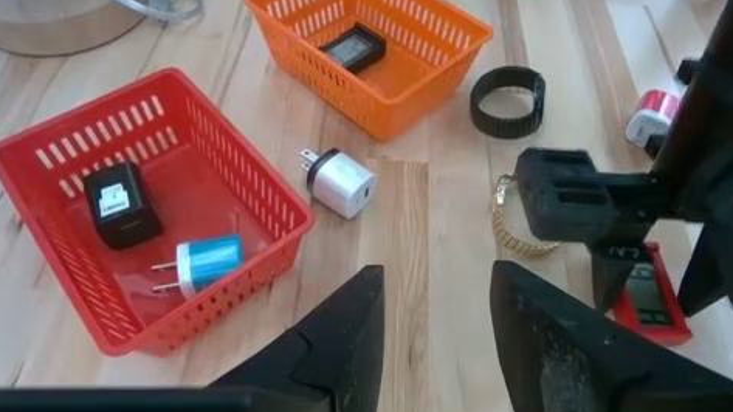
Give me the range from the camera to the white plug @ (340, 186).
From where the picture was taken, the white plug @ (340, 186) is about 0.310 meters away.
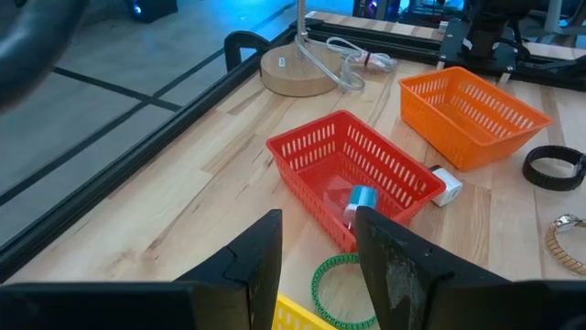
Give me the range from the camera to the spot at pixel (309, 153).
From where the picture was taken, the spot at pixel (309, 153) is about 0.364 meters away.
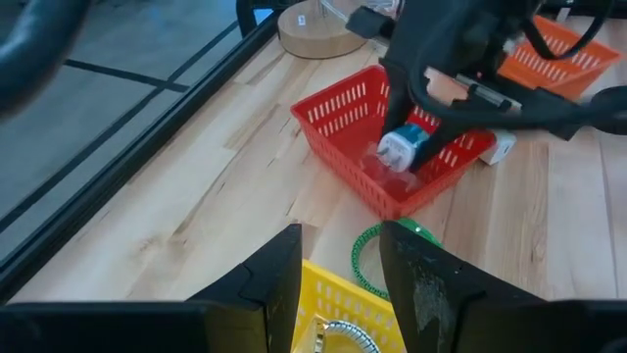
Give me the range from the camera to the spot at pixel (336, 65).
From where the picture was taken, the spot at pixel (336, 65) is about 0.450 meters away.
